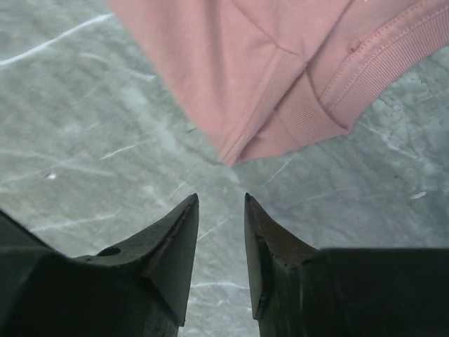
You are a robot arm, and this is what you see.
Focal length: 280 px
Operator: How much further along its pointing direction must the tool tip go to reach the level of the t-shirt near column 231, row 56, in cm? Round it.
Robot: Roughly 6 cm
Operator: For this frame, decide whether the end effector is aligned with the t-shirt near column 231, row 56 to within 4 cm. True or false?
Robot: False
